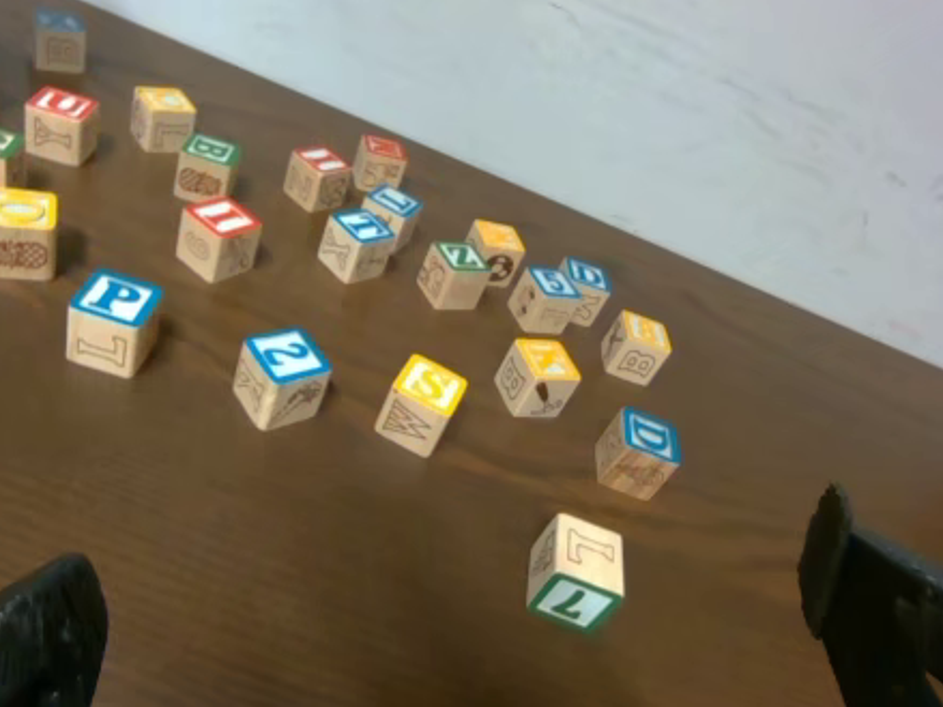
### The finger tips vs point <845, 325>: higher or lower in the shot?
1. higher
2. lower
2

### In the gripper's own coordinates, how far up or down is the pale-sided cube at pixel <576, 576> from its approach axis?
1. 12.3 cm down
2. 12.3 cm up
1

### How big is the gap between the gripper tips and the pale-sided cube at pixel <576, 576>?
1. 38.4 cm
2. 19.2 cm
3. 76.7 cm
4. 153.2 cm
2

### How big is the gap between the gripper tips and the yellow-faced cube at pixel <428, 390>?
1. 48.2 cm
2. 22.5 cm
2

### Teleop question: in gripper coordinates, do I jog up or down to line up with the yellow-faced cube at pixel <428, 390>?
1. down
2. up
1

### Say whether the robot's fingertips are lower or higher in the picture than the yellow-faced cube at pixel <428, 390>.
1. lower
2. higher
1

